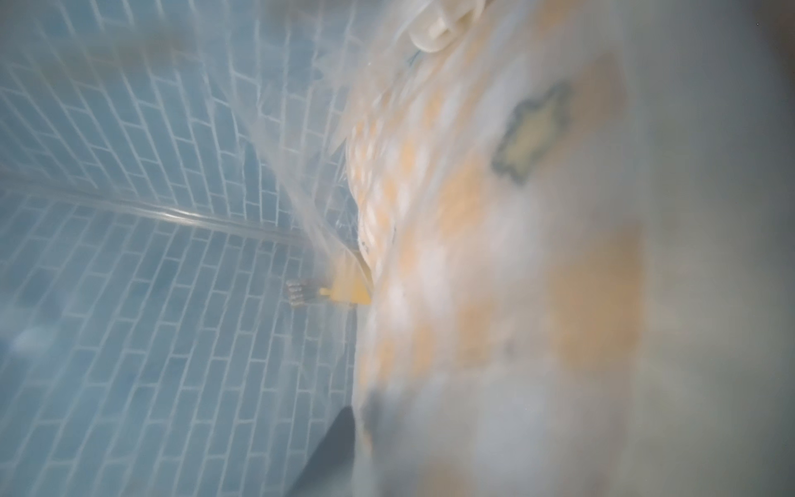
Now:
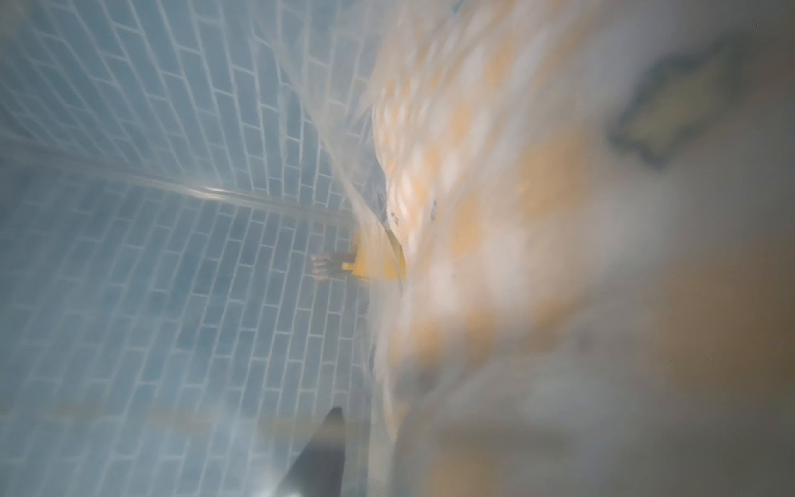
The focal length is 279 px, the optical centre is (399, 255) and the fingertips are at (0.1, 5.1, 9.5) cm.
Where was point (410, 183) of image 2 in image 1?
[374, 213]
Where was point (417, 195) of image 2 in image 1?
[381, 223]
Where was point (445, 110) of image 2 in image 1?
[396, 147]
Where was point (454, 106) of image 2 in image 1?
[402, 143]
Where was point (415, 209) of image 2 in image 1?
[380, 236]
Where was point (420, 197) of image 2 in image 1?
[383, 225]
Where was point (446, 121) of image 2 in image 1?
[397, 156]
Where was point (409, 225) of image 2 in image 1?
[376, 251]
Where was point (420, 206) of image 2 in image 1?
[384, 233]
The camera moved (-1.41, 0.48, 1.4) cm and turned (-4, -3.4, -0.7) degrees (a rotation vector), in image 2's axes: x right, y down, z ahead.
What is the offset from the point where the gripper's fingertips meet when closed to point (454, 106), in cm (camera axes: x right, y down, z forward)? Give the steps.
In image 1: (402, 143)
Lens distortion: small
Without the rotation = (402, 143) rotated by (4, 3.4, 0.7) degrees = (420, 120)
Shift in x = 420 - 454 = -34 px
Pixels from centre = 420 - 399 = 21 px
Depth = (focal length * move right - pixels from centre * move ahead) / shift = (279 * (-1.41) - 21 * 1.4) / (-34) = (-393.39 - 29.4) / (-34) = -422.79 / (-34) = 12.4 cm
Right of the camera ~ 2.4 cm
Down from the camera ~ -6.2 cm
Offset = (right, down, depth) - fingertips = (2.4, -6.2, 12.4) - (0.1, 5.1, 9.5) = (2.3, -11.3, 2.9) cm
If I closed now, would that point be between the fingertips? no
